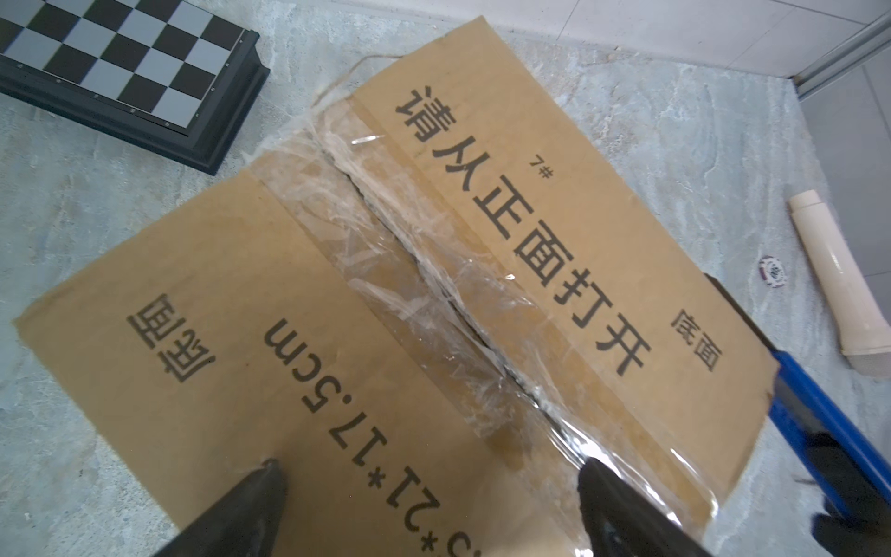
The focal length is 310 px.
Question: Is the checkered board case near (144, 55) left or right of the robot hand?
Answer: left

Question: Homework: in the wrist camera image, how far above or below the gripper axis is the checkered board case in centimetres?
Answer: up 14.2

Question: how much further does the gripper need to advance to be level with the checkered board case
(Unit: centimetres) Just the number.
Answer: 26.3

